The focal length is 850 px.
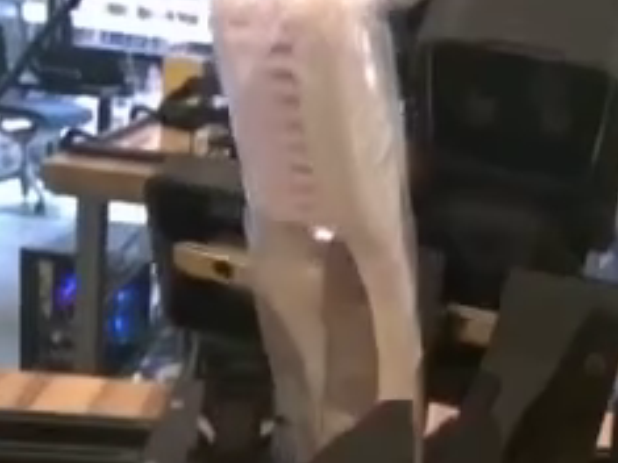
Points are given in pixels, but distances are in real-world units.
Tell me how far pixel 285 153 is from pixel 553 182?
0.125 m

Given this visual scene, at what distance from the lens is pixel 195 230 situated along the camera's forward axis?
24.1cm

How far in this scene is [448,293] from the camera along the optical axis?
0.716 ft

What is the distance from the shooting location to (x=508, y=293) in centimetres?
20.0

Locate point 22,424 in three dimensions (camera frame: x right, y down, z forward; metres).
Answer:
(-0.217, 0.150, 0.687)

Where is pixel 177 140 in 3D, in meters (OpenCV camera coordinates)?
(-0.299, -0.210, 2.099)

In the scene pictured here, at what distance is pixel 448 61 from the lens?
20.1 centimetres

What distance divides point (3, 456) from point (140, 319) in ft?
6.561

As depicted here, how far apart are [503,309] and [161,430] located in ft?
1.681

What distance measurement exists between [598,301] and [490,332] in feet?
0.103

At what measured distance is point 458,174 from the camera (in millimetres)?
222

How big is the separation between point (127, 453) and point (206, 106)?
4.627 feet

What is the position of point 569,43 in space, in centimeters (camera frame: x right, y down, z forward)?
(6.0, -4.3, 19.1)

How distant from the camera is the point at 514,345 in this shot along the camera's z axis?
0.193 meters

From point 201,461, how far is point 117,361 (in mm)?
1718

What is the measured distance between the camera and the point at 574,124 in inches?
7.91

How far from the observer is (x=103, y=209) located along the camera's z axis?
78.28 inches

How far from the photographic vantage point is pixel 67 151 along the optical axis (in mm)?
2053
